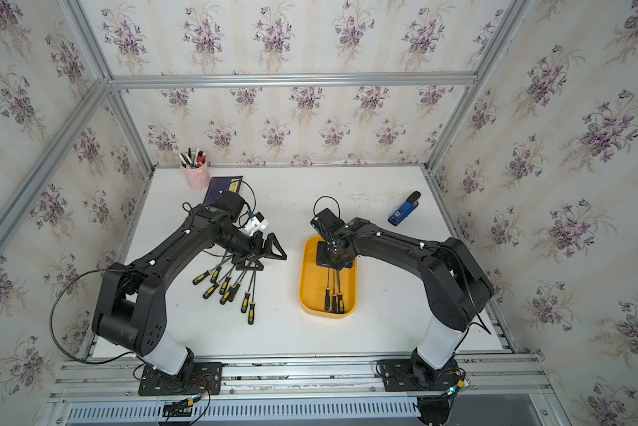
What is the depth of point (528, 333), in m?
0.811
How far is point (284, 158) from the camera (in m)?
1.245
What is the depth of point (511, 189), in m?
0.872
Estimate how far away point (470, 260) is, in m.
0.502
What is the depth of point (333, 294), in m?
0.881
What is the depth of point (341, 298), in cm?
87.3
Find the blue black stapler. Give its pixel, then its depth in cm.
(411, 202), 105.7 cm
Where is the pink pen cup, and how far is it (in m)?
(195, 165), 1.052 m
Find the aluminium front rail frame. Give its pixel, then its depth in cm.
(506, 376), 76.6 cm
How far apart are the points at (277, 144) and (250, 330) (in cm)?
69.4
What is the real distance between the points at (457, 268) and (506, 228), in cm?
51.2
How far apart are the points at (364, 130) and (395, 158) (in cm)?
22.1
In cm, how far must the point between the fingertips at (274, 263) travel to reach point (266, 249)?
10.7
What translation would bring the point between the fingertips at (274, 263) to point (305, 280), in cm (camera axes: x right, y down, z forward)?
9.1, 8.0, 11.6
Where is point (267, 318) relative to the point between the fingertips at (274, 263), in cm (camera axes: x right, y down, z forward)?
-2.2, 16.5, 4.7
